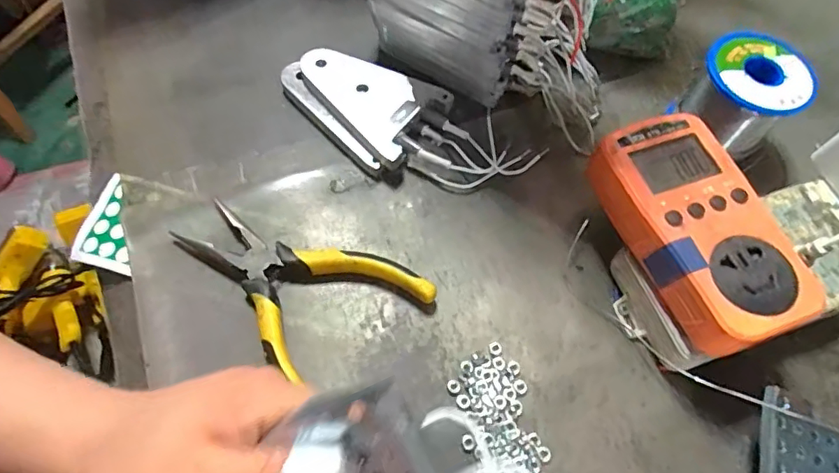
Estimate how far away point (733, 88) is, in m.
0.33
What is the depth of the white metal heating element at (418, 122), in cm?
36.1
